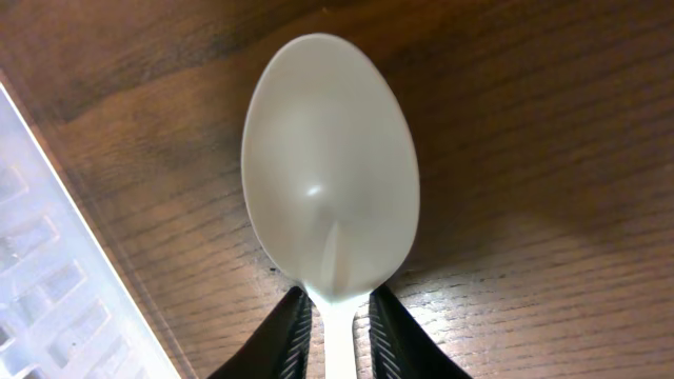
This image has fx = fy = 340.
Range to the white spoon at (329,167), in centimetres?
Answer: Roughly 7.7 cm.
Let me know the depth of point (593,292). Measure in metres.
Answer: Roughly 0.085 m.
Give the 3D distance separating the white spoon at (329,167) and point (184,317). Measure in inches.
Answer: Roughly 2.9 in.
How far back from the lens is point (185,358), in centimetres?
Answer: Roughly 11.7 cm.
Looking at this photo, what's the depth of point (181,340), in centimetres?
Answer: Roughly 11.4 cm.
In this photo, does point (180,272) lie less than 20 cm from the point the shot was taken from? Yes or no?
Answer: Yes.
